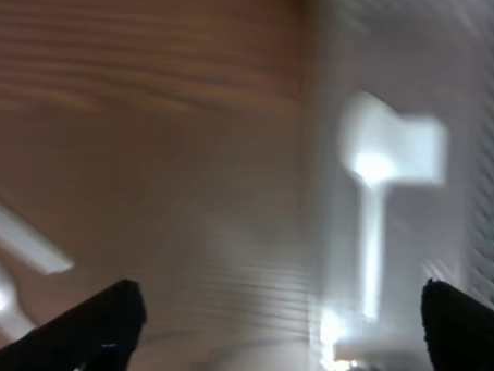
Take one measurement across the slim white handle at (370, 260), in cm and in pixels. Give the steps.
True size ≈ 10.8 cm
Edges: (369, 320), (372, 187)
Size in pixels = √((372 − 369)² + (320 − 187)²) = 133 px
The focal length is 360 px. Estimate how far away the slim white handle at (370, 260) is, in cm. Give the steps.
Depth = focal length × true size ÷ size in pixels = 360 × 10.8 ÷ 133 = 29.2 cm
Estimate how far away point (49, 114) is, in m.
0.280
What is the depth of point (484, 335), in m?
0.068
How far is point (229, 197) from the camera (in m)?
0.279
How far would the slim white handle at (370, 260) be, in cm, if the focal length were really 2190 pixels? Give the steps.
Depth = focal length × true size ÷ size in pixels = 2190 × 10.8 ÷ 133 = 177.8 cm
